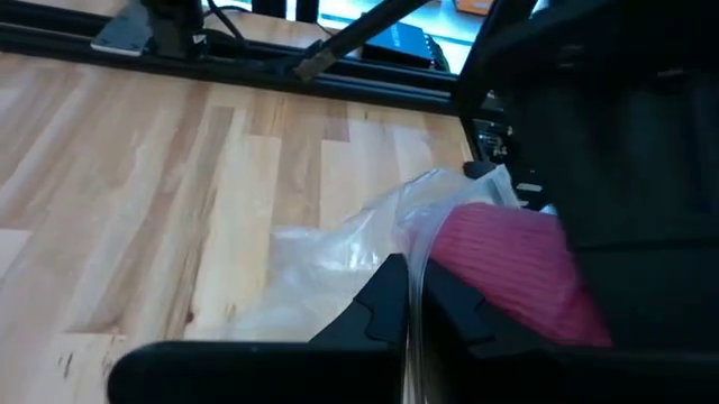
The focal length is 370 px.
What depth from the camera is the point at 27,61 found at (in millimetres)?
393

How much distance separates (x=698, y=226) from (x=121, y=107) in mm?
460

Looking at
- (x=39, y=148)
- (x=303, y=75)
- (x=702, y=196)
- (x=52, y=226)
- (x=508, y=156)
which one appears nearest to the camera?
(x=702, y=196)

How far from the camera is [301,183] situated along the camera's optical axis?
14.54 inches

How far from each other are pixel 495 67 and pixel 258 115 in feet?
1.24

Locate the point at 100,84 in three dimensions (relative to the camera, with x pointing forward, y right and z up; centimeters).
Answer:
(39.5, -28.7, 13.3)

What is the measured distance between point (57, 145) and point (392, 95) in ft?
1.18

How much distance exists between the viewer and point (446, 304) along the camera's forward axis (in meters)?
0.07

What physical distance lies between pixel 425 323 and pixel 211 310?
0.24 metres

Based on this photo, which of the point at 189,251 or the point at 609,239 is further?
the point at 189,251

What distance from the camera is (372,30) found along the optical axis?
0.40 metres

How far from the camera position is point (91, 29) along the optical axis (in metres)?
0.42

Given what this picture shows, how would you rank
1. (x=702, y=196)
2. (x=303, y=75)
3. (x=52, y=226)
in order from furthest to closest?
(x=303, y=75) → (x=52, y=226) → (x=702, y=196)

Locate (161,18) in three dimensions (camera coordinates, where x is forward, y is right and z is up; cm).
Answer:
(38.0, -21.3, 19.8)

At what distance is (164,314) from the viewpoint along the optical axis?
26.6 cm

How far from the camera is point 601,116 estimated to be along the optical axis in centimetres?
7.5

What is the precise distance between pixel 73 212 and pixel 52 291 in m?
0.07

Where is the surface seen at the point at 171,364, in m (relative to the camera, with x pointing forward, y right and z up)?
(0.035, -0.019, -0.016)

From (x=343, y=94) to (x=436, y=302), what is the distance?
0.42 meters

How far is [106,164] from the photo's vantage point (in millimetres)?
335

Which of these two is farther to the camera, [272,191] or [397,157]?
[397,157]

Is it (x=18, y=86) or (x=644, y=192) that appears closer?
(x=644, y=192)

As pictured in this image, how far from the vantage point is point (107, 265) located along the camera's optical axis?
0.28 meters
